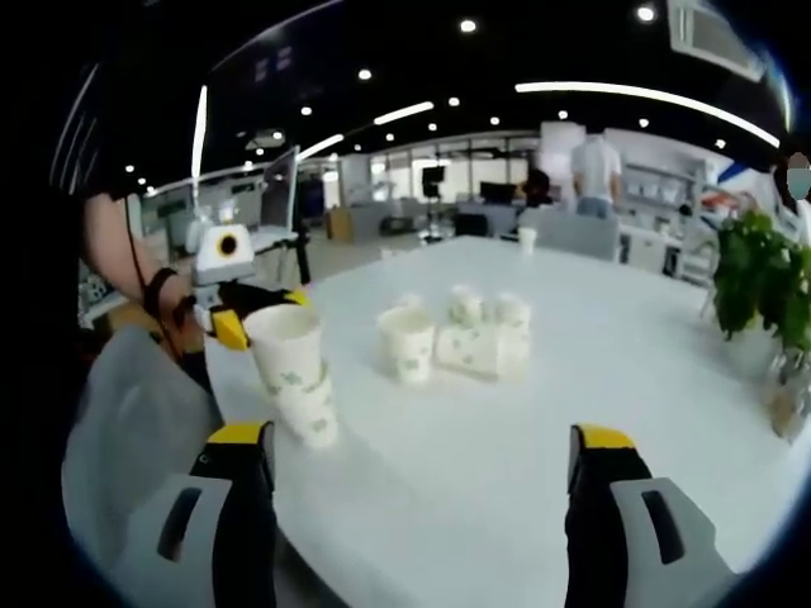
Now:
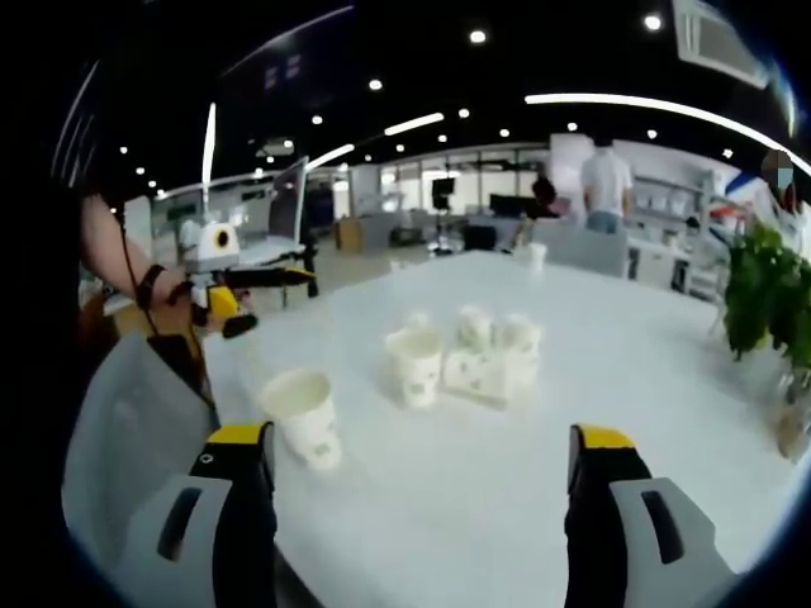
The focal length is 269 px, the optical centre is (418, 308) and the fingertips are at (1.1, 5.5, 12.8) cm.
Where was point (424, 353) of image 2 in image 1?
[416, 328]
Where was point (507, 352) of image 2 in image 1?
[498, 328]
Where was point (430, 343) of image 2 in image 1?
[422, 320]
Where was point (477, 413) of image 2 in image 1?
[470, 387]
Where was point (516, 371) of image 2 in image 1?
[507, 347]
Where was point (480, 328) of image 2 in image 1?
[471, 306]
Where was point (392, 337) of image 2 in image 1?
[384, 315]
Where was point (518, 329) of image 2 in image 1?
[509, 307]
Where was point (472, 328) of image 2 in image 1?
[463, 306]
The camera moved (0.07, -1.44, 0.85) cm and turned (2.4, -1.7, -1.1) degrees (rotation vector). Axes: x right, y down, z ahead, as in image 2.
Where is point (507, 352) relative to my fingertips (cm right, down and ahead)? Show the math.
Match in image 1: (498, 328)
Lens distortion: too large to triangulate
Depth by eye: about 32.8 cm
Right of the camera: about 11.4 cm
Down from the camera: about 5.7 cm
From the fingertips = (right, down, depth) - fingertips = (11.4, 5.7, 32.8) - (1.1, 5.5, 12.8) = (10.3, 0.2, 20.0) cm
Would the fingertips close on that exact spot? no
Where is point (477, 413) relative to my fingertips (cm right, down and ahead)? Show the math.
Match in image 1: (470, 387)
Lens distortion: too large to triangulate
Depth by eye: about 30.6 cm
Right of the camera: about 7.2 cm
Down from the camera: about 12.9 cm
From the fingertips = (right, down, depth) - fingertips = (7.2, 12.9, 30.6) - (1.1, 5.5, 12.8) = (6.1, 7.4, 17.8) cm
Would the fingertips close on that exact spot? no
